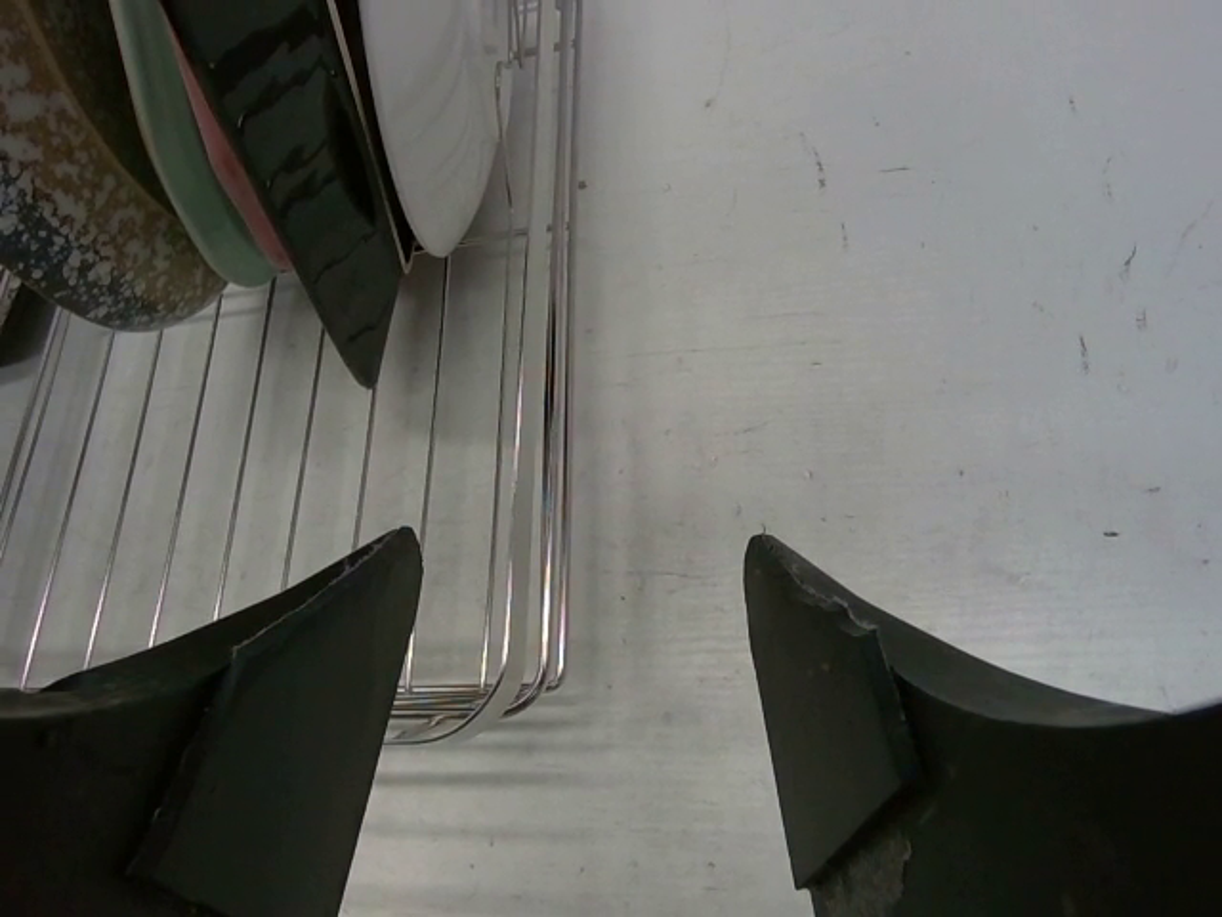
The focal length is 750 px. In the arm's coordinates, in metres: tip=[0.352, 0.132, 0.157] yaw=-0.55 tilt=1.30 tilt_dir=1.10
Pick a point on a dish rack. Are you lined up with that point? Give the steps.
Dish rack: at (197, 463)
Spot straight below the gripper: (693, 659)
Gap right in the image ≈ -0.237 m
Gap up in the image ≈ 0.098 m
Image right, in the arm's axes = (cos(yaw), sin(yaw)) = (cos(-0.55), sin(-0.55)) = (0.853, -0.523)
Image up, in the arm's axes = (-sin(yaw), cos(yaw)) = (0.523, 0.853)
Move = gap right × image right + gap up × image up = -0.237 × (0.853, -0.523) + 0.098 × (0.523, 0.853) = (-0.151, 0.208) m
Goal = tip + move = (0.352, 0.132) + (-0.151, 0.208) = (0.201, 0.340) m
Distance to move = √((-0.151)² + 0.208²) = 0.257 m
Lined up (within 0.02 m)? 0.257 ≥ 0.02, so no
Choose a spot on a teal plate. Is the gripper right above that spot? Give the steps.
Teal plate: at (214, 224)
Spot straight below the gripper: (693, 659)
Gap right in the image ≈ -0.144 m
Gap up in the image ≈ 0.136 m
Image right, in the arm's axes = (cos(yaw), sin(yaw)) = (cos(-0.55), sin(-0.55)) = (0.853, -0.523)
Image up, in the arm's axes = (-sin(yaw), cos(yaw)) = (0.523, 0.853)
Move = gap right × image right + gap up × image up = -0.144 × (0.853, -0.523) + 0.136 × (0.523, 0.853) = (-0.052, 0.191) m
Goal = tip + move = (0.352, 0.132) + (-0.052, 0.191) = (0.300, 0.323) m
Distance to move = √((-0.052)² + 0.191²) = 0.198 m
Lined up (within 0.02 m)? 0.198 ≥ 0.02, so no
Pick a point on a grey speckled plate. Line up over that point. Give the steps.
Grey speckled plate: at (96, 237)
Spot straight below the gripper: (693, 659)
Gap right in the image ≈ -0.162 m
Gap up in the image ≈ 0.113 m
Image right, in the arm's axes = (cos(yaw), sin(yaw)) = (cos(-0.55), sin(-0.55)) = (0.853, -0.523)
Image up, in the arm's axes = (-sin(yaw), cos(yaw)) = (0.523, 0.853)
Move = gap right × image right + gap up × image up = -0.162 × (0.853, -0.523) + 0.113 × (0.523, 0.853) = (-0.079, 0.181) m
Goal = tip + move = (0.352, 0.132) + (-0.079, 0.181) = (0.273, 0.313) m
Distance to move = √((-0.079)² + 0.181²) = 0.197 m
Already lined up (within 0.02 m)? 0.197 ≥ 0.02, so no
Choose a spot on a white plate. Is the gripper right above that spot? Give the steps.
White plate: at (434, 52)
Spot straight below the gripper: (693, 659)
Gap right in the image ≈ -0.051 m
Gap up in the image ≈ 0.161 m
Image right, in the arm's axes = (cos(yaw), sin(yaw)) = (cos(-0.55), sin(-0.55)) = (0.853, -0.523)
Image up, in the arm's axes = (-sin(yaw), cos(yaw)) = (0.523, 0.853)
Move = gap right × image right + gap up × image up = -0.051 × (0.853, -0.523) + 0.161 × (0.523, 0.853) = (0.041, 0.164) m
Goal = tip + move = (0.352, 0.132) + (0.041, 0.164) = (0.393, 0.296) m
Distance to move = √(0.041² + 0.164²) = 0.169 m
Lined up (within 0.02 m)? 0.169 ≥ 0.02, so no
